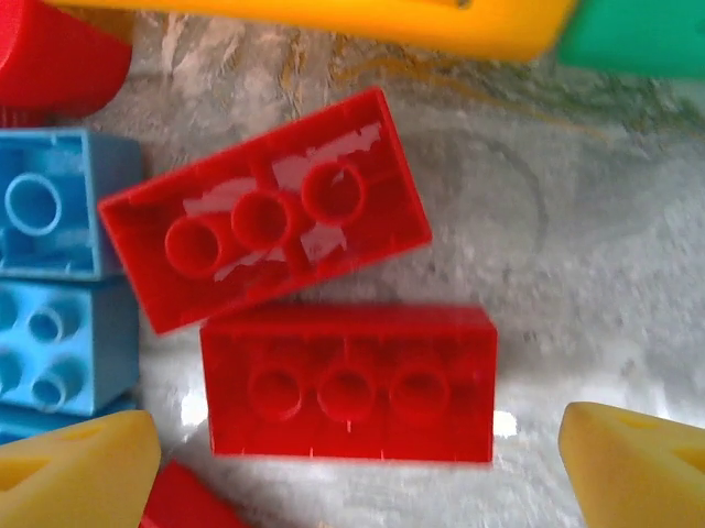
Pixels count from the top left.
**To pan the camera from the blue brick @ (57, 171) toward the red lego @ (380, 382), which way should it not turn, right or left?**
left

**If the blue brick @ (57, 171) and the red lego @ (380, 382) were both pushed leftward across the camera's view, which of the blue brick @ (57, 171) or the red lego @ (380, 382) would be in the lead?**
the blue brick

